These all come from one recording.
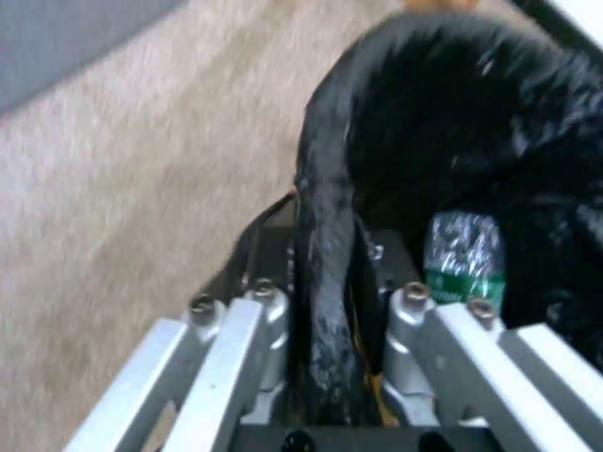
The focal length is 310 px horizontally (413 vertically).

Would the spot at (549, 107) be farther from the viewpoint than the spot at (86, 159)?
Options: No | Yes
No
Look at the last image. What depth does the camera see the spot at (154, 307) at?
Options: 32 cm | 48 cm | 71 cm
32 cm
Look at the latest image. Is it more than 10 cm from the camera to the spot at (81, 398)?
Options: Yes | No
Yes
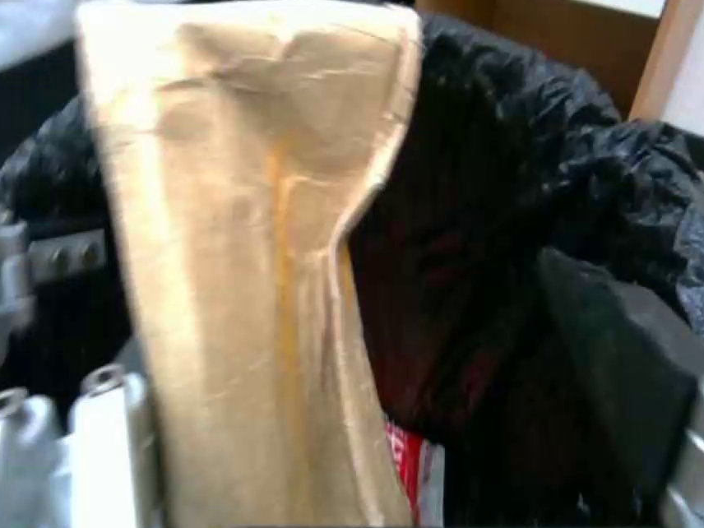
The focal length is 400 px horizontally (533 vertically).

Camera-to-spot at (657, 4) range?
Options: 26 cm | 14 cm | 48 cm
48 cm
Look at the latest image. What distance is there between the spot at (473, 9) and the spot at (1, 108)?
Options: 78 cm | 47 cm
78 cm
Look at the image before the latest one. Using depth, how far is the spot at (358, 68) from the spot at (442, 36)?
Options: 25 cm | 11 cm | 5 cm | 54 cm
5 cm
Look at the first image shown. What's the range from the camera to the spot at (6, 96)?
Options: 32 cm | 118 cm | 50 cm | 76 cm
32 cm
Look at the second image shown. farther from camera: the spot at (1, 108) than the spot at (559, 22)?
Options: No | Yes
No
